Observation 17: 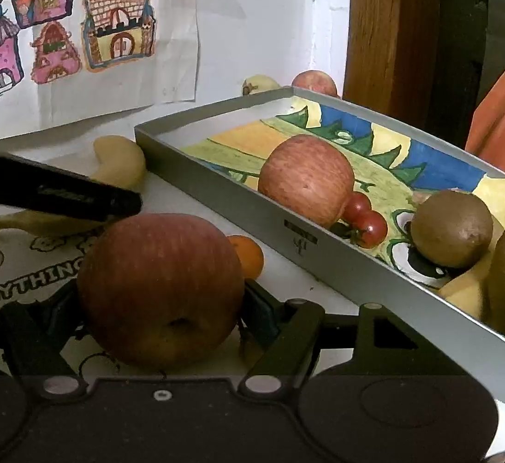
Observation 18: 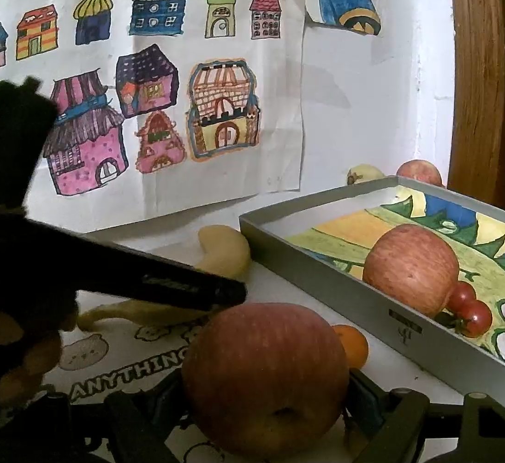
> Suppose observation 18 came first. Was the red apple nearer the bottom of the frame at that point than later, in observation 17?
yes
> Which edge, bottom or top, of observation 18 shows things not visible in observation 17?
top
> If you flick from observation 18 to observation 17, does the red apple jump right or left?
left
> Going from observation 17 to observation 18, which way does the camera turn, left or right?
left
